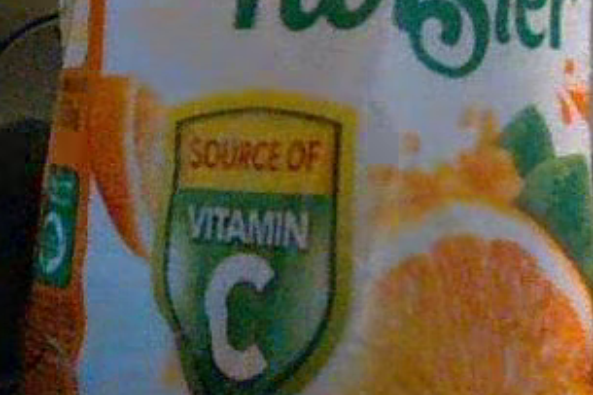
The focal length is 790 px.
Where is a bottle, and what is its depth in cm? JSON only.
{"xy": [313, 323], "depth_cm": 5.8}
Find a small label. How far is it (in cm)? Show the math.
Pixel: (253, 287)
Edges: (162, 262), (346, 267)
Apparent span = √((346 − 162)² + (267 − 262)²) = 184 px
Real span ≈ 1.4 cm
Depth = focal length × real span / apparent span = 790 × 1.4 / 184 = 6.0 cm
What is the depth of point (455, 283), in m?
0.059
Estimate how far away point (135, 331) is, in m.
0.061
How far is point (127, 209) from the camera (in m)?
0.063
